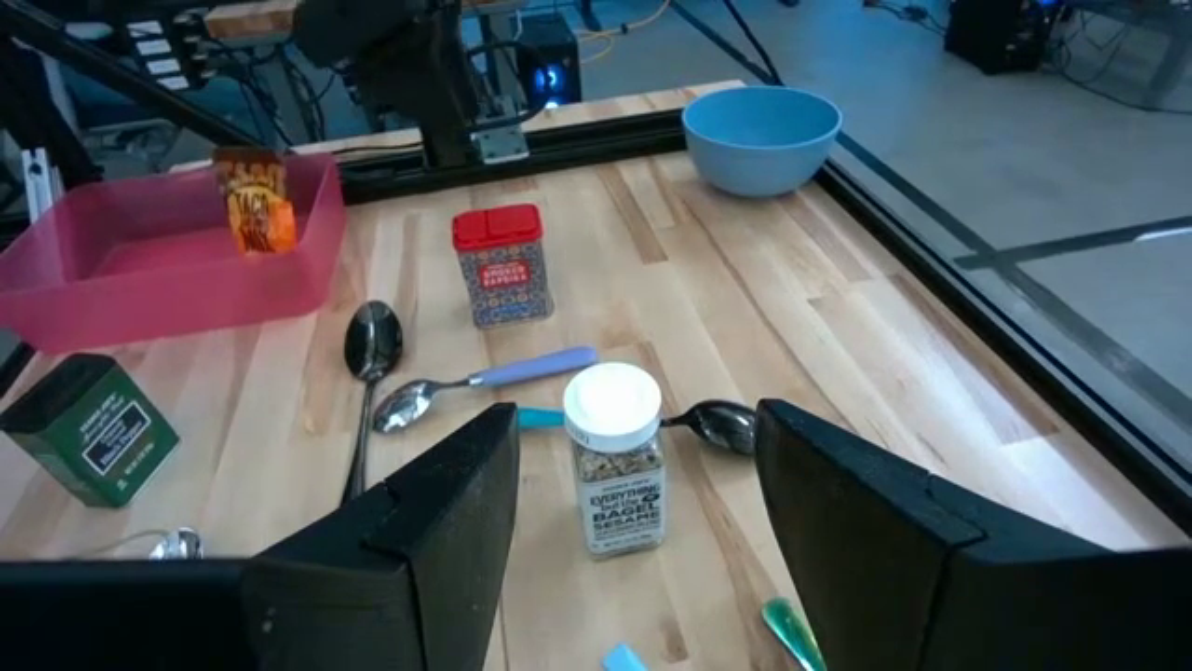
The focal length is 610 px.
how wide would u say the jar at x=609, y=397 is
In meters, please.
Approximately 0.041 m.
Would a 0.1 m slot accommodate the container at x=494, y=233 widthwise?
yes
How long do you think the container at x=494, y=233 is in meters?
It comes to about 0.089 m.
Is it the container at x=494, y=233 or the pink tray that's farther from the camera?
Looks like the pink tray.
